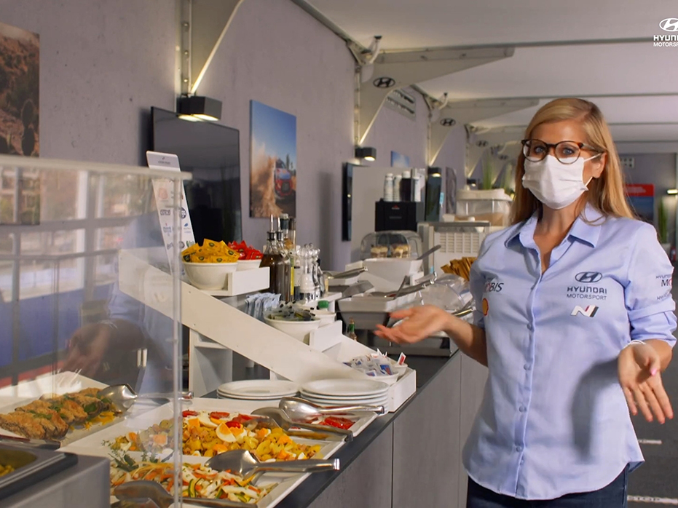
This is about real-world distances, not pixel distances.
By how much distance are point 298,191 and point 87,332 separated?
548cm

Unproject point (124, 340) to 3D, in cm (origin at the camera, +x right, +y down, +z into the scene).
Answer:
(-32, 13, 116)

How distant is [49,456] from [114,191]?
1.23 ft

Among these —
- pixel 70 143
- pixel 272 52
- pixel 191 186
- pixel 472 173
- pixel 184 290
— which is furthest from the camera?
pixel 472 173

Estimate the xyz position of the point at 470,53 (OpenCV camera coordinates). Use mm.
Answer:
(1325, -2019, 7783)

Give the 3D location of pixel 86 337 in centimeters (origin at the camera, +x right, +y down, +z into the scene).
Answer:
(-36, 12, 108)

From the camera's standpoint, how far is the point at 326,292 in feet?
11.5

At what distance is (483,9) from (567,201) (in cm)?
501

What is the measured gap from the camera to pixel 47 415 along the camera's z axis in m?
1.06

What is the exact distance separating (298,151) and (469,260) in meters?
2.25

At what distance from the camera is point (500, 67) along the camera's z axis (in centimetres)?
903

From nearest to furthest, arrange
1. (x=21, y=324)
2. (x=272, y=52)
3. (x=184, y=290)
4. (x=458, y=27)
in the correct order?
(x=21, y=324) < (x=184, y=290) < (x=272, y=52) < (x=458, y=27)

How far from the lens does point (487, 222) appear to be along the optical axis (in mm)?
5773

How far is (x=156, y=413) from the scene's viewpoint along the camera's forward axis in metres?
1.21

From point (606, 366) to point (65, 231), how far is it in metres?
1.12

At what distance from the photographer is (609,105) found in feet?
39.5

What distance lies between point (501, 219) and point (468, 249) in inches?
64.1

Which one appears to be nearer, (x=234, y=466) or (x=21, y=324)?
(x=21, y=324)

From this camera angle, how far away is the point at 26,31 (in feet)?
10.2

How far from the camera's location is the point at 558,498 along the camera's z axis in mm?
1649

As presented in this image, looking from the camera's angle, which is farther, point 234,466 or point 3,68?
point 3,68

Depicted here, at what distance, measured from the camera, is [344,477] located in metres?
1.72

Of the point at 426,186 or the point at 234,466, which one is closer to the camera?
the point at 234,466
